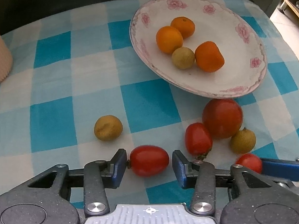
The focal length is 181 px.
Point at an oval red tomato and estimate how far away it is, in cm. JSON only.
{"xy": [149, 160], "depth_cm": 14.2}
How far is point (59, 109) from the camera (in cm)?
18.3
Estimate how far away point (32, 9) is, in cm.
20.9
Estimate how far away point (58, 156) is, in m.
0.163
